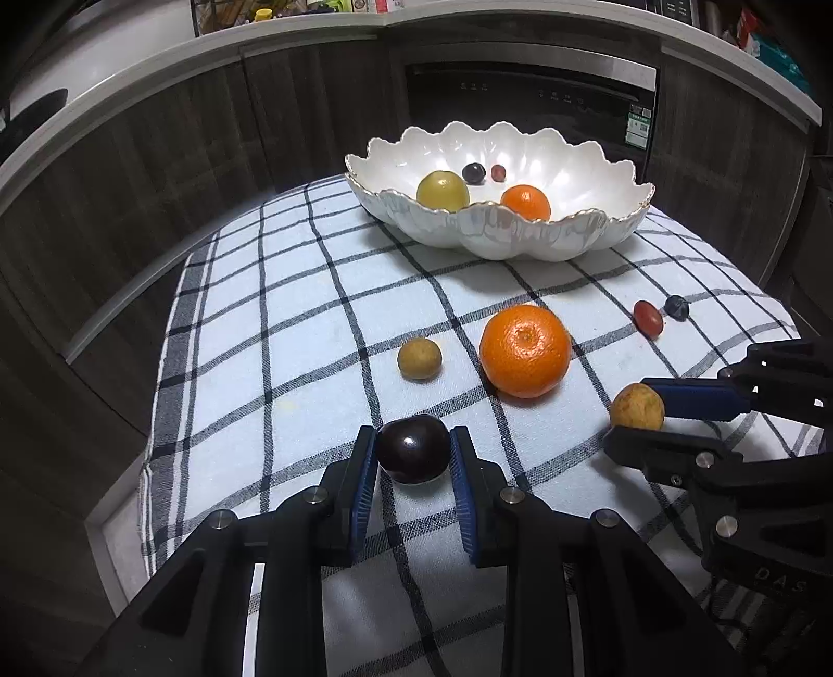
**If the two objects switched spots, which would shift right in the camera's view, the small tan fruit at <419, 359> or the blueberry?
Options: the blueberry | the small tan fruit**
the small tan fruit

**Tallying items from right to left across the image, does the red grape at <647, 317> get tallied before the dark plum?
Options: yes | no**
yes

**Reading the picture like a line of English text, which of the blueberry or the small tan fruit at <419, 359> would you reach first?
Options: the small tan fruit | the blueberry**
the small tan fruit

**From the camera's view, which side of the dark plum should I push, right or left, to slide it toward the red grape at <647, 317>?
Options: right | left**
left

